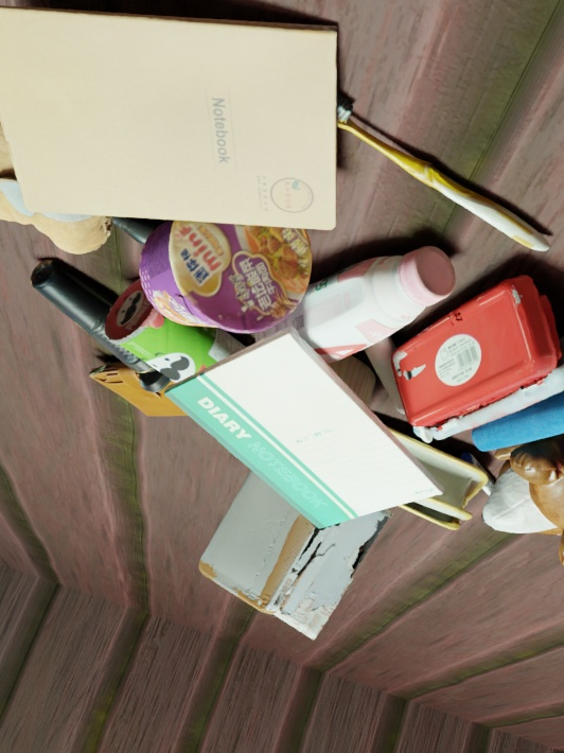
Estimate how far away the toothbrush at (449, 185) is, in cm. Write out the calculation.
Opposite edges: (337, 106), (546, 251)
Real size across the view ≈ 16.3 cm
Size in pixels = √((546 − 337)² + (251 − 106)²) = 254 px
Focal length ≈ 970 px
Distance = focal length × real size / size in pixels = 970 × 16.3 / 254 = 62.2 cm
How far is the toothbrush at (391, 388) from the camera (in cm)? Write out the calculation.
Opposite edges: (385, 339), (429, 443)
Real size across the view ≈ 10.6 cm
Size in pixels = √((429 − 385)² + (443 − 339)²) = 113 px
Distance = focal length × real size / size in pixels = 970 × 10.6 / 113 = 91.0 cm
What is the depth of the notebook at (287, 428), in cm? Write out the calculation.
Opposite edges: (167, 391), (440, 493)
Real size across the view ≈ 25.1 cm
Size in pixels = √((440 − 167)² + (493 − 391)²) = 291 px
Distance = focal length × real size / size in pixels = 970 × 25.1 / 291 = 83.7 cm
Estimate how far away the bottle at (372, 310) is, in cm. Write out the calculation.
Opposite edges: (299, 334), (451, 262)
Real size across the view ≈ 13.2 cm
Size in pixels = √((451 − 299)² + (334 − 262)²) = 168 px
Distance = focal length × real size / size in pixels = 970 × 13.2 / 168 = 76.2 cm
